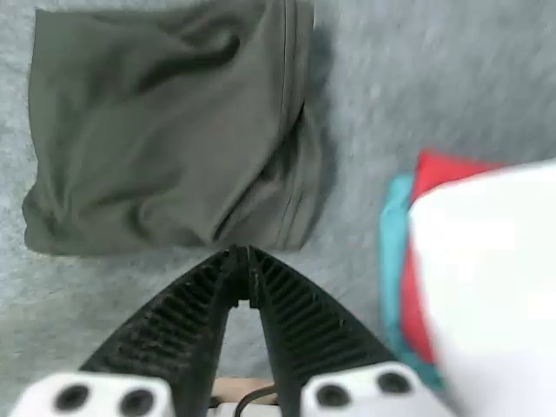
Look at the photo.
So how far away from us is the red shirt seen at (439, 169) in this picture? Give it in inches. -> 9.3 inches.
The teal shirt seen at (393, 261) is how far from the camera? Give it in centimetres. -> It's about 25.1 centimetres away.
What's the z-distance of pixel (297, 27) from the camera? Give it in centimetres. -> About 23.4 centimetres.
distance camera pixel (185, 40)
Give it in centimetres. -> About 24.1 centimetres from the camera.
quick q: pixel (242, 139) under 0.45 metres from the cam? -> yes
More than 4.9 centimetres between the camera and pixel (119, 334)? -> yes
